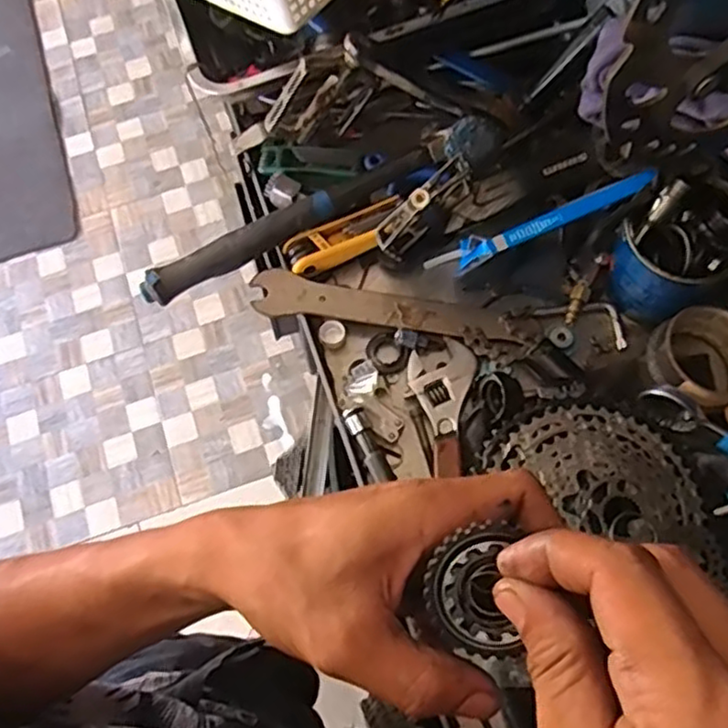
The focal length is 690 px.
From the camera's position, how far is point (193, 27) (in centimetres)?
70.0

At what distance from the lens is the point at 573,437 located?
21.94 inches

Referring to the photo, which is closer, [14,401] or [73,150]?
[14,401]

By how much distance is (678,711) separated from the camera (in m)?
0.155

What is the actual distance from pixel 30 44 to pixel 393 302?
5.759 feet

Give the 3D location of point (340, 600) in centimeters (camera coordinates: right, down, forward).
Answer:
(-0.9, 8.6, 24.6)

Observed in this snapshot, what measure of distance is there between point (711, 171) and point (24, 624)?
0.568 metres

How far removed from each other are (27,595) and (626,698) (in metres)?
0.267

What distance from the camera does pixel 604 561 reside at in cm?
18.9

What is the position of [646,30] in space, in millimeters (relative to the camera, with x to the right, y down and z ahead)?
(69, -81, 167)

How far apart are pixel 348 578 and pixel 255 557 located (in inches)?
1.57

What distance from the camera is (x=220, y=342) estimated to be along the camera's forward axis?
5.167ft

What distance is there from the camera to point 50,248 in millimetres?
1681

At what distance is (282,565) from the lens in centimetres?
25.8

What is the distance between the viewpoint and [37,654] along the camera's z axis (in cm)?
32.2

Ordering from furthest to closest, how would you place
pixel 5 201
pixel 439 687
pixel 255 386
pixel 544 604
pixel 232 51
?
pixel 5 201 → pixel 255 386 → pixel 232 51 → pixel 439 687 → pixel 544 604

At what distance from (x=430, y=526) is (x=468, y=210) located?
17.78 inches

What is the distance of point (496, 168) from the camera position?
64.0cm

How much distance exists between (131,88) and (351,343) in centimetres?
154.6

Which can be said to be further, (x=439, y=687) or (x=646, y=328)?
(x=646, y=328)

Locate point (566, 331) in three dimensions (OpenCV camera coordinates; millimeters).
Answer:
(183, -29, 613)

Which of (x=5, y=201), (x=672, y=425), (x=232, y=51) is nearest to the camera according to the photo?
(x=672, y=425)

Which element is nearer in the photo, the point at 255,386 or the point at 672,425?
the point at 672,425
